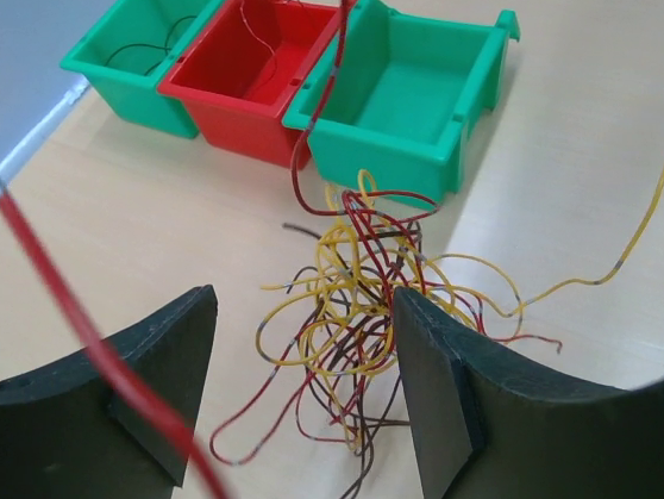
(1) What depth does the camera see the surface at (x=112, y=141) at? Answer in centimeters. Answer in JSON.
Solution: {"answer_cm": 46.2}
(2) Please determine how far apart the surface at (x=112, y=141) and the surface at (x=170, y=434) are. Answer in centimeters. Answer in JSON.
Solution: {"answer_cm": 42.7}
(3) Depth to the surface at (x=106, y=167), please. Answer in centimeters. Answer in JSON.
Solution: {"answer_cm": 44.6}
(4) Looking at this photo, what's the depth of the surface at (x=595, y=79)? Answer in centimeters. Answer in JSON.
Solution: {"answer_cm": 38.6}
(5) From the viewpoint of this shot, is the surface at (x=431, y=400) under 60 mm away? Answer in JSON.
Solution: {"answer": false}
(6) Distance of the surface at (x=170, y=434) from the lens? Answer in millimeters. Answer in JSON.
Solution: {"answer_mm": 108}
